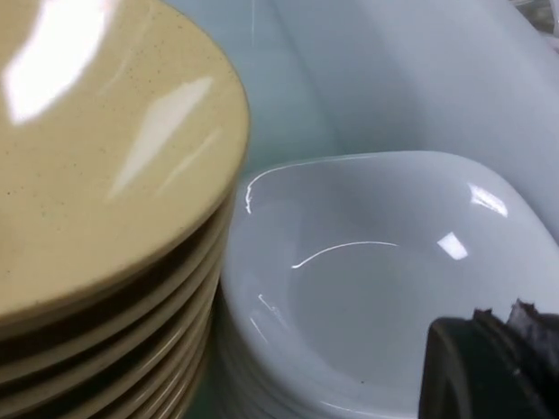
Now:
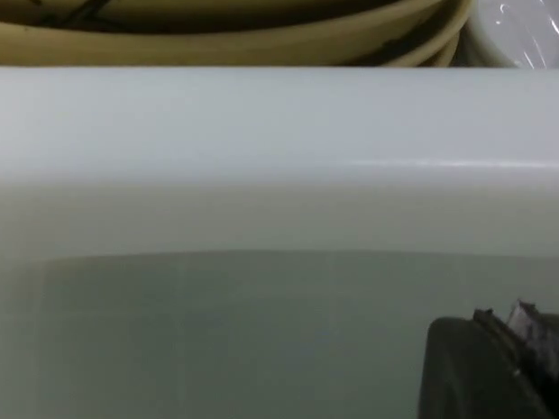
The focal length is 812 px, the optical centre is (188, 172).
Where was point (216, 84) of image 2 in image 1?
out of view
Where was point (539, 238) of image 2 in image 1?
out of view
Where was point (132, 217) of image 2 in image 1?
out of view
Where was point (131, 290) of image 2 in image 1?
out of view
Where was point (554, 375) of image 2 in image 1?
on the gripper
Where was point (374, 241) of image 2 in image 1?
out of view
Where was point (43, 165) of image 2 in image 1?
out of view
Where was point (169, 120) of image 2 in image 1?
out of view
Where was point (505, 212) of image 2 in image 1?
out of view
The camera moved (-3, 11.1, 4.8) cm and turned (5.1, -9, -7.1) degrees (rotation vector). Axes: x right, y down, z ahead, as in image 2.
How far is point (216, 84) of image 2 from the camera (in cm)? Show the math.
Same point in image 1: out of view, so can't triangulate
Estimated depth ≈ 14.6 cm
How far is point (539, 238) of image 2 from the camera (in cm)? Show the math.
Same point in image 1: out of view, so can't triangulate
Estimated depth ≈ 14.0 cm
